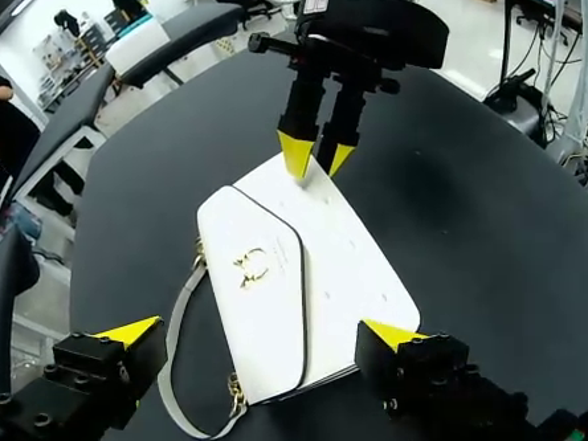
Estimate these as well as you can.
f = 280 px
How far away from the viewer does point (93, 44) sit?
3.162 meters.
Please report the distance between the lens and point (366, 390).
0.190 meters or so.
Is the distance from the camera to point (348, 228) smaller than the distance from the camera to point (351, 156)? True or false?
True
